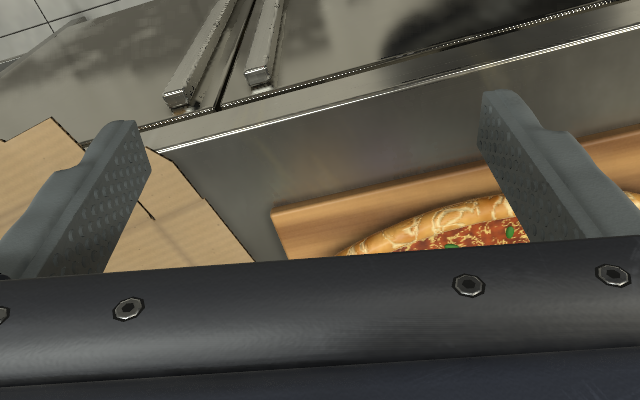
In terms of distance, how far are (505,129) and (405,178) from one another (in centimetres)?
24.7

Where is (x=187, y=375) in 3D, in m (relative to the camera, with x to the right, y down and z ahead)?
(-0.018, 0.023, 0.065)

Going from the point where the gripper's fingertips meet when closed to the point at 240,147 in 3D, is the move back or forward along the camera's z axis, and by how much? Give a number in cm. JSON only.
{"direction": "forward", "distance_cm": 20.7}

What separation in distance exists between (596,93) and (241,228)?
11.41 inches

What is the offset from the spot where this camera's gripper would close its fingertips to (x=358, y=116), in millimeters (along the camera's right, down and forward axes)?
(31, -38, 194)

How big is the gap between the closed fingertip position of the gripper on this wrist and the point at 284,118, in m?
0.199

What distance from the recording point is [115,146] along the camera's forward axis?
14.4 centimetres

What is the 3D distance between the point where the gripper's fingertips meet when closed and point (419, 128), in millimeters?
217

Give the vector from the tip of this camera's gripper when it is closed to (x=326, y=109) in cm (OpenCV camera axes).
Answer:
(0.8, -4.3, 19.0)

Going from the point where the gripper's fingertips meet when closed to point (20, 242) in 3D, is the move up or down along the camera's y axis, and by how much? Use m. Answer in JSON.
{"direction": "down", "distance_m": 0.032}

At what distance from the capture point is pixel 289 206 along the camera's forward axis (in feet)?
1.298

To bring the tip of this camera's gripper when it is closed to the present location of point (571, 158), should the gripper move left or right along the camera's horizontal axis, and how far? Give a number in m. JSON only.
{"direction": "right", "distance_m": 0.064}

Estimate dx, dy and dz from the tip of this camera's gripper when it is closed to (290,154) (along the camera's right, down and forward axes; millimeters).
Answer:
(-19, -12, 212)

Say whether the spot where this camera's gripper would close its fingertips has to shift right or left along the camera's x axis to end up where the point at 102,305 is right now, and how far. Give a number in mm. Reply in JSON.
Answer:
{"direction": "left", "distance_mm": 30}

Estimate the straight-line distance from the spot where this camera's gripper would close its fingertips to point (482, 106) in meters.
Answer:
0.056

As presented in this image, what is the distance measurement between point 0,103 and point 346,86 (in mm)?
571

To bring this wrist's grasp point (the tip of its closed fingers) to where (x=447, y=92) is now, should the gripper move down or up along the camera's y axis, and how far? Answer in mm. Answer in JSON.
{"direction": "up", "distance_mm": 54}

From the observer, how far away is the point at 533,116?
13.8 centimetres

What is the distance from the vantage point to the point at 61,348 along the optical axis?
68 millimetres

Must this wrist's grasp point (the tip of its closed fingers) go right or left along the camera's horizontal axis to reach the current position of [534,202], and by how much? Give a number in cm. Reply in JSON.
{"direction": "right", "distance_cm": 5.6}
